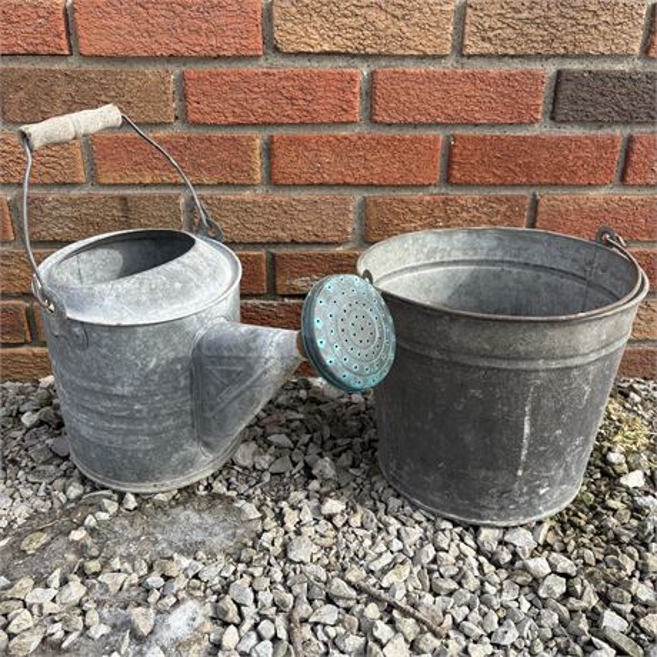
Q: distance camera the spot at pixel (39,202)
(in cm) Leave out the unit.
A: 128.8
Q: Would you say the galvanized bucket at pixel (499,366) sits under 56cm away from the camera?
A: no
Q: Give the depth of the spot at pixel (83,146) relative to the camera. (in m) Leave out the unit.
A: 1.264
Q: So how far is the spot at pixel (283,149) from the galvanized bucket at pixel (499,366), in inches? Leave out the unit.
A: 15.3
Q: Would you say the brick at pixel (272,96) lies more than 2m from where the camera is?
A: no
